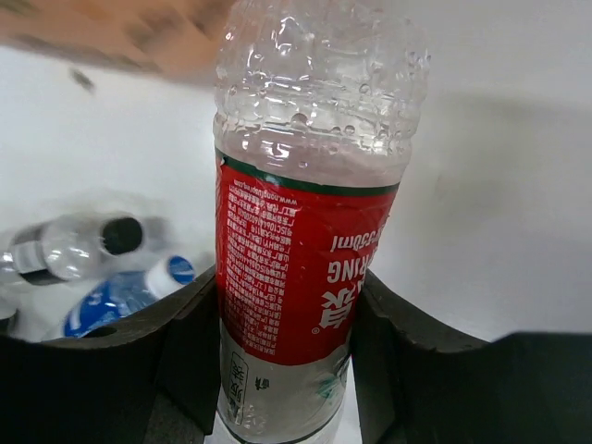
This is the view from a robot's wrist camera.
Operator: Please tell me the depth of pixel x=364, y=310 as seen from the camera. I need it in cm. Round it. Answer in a sentence.
Robot: The distance between the camera and pixel x=364, y=310 comes out to 10 cm.
Operator: What's the distance from my viewpoint to pixel x=322, y=80 in cm? Round it. Answer in a sentence.
Robot: Along the camera's viewing axis, pixel x=322, y=80 is 9 cm out.
Operator: Find the depth of pixel x=392, y=295. I need it in cm. Round it. Answer in a sentence.
Robot: The distance between the camera and pixel x=392, y=295 comes out to 10 cm.
Operator: Please tell me whether pixel x=13, y=310 or pixel x=303, y=51 is farther from the camera. Answer in a sentence.
Robot: Of the two, pixel x=13, y=310 and pixel x=303, y=51, the farther is pixel x=13, y=310.
Operator: Measure pixel x=322, y=80 to pixel x=364, y=310, straight line. I need it in cm. Round it. Answer in a sentence.
Robot: Going straight from pixel x=322, y=80 to pixel x=364, y=310 covers 6 cm.
Operator: Determine the distance from pixel x=13, y=310 to pixel x=328, y=30. I need it in cm. Round it. Answer in a sentence.
Robot: The estimated distance from pixel x=328, y=30 to pixel x=13, y=310 is 49 cm.
Operator: Tell me the distance from the camera to pixel x=381, y=385. I need it in cm. Round it. Answer in a sentence.
Robot: The distance between the camera and pixel x=381, y=385 comes out to 7 cm.
